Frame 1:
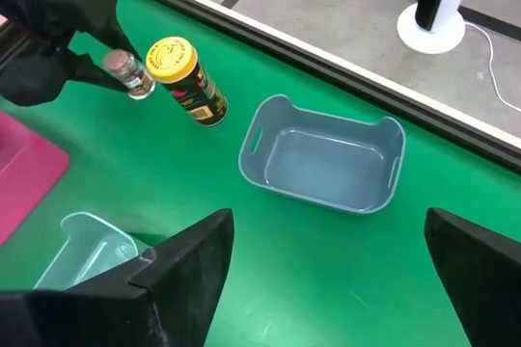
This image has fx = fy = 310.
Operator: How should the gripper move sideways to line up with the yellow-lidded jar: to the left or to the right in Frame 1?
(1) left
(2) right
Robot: 1
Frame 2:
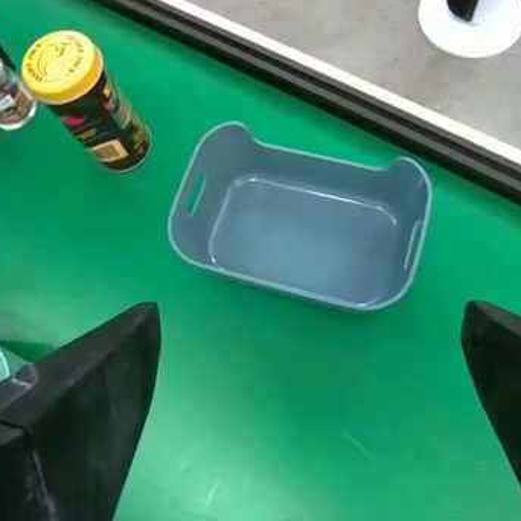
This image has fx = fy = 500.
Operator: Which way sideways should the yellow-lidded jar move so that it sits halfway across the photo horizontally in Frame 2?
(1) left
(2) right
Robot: 2
